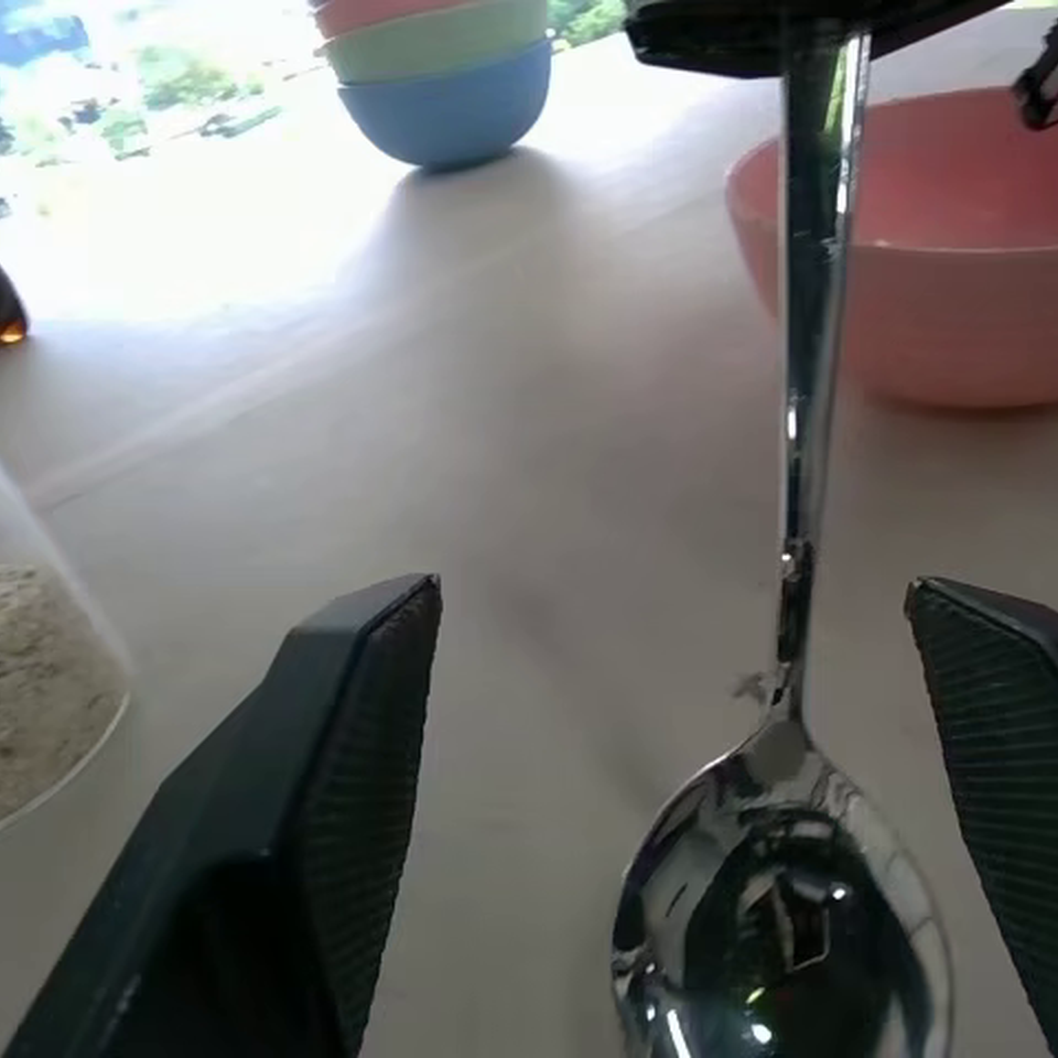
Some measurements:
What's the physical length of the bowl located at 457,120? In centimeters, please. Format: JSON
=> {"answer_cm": 10.5}
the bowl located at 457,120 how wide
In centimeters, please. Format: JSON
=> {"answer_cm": 5.2}
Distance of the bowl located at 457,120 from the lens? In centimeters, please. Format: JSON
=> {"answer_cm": 48.3}
